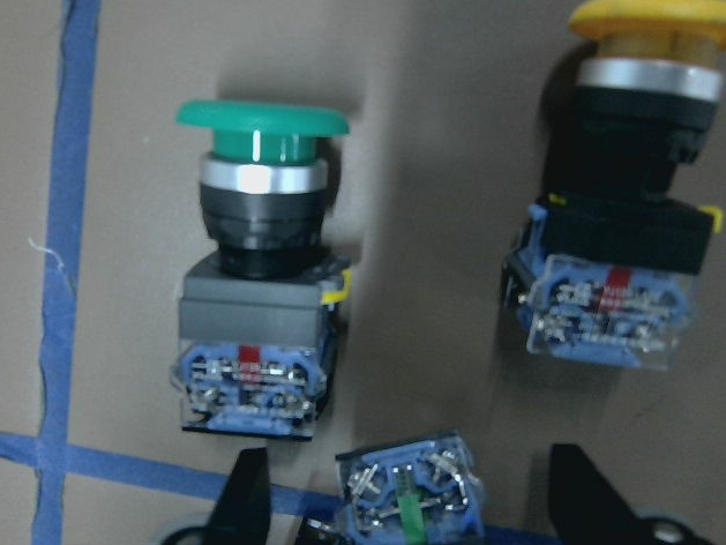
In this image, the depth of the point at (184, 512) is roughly 170 millimetres.
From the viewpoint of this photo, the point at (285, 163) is 115 millimetres away.
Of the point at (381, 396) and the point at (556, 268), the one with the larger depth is the point at (381, 396).
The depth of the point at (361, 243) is 148 millimetres.
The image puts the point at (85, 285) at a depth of 154 millimetres.
